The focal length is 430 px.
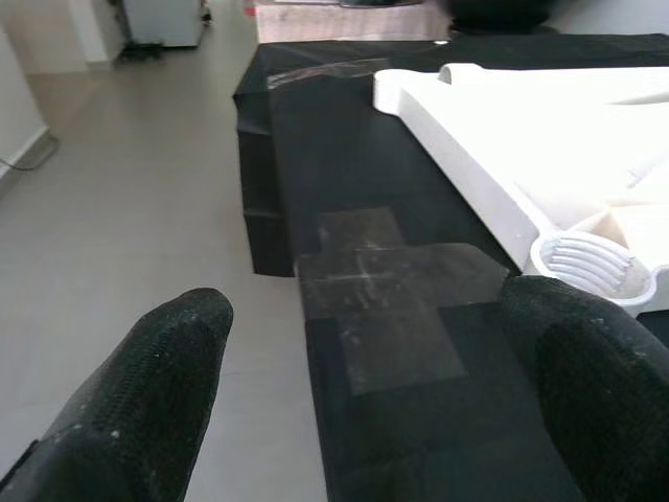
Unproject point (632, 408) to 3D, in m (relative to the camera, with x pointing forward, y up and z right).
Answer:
(0.061, -0.023, 0.043)

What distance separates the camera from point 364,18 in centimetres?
105.8

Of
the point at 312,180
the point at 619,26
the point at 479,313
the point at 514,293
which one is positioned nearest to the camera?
the point at 514,293

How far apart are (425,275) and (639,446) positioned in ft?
0.67

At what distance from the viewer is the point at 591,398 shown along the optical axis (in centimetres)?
6.9

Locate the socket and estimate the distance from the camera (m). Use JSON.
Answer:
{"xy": [591, 267], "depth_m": 0.213}

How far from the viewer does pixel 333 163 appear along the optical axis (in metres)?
0.38

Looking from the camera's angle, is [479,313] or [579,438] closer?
[579,438]

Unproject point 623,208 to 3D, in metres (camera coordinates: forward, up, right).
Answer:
(0.217, 0.022, 0.149)

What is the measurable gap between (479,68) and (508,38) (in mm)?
461

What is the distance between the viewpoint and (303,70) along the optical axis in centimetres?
59.9

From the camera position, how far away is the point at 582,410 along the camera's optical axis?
7.1cm

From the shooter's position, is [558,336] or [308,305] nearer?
[558,336]

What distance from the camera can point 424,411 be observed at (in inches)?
7.59

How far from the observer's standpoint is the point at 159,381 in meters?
0.07

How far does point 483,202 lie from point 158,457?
0.876 ft

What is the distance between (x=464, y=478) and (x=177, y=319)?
0.15 meters

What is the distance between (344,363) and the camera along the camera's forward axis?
0.21 meters
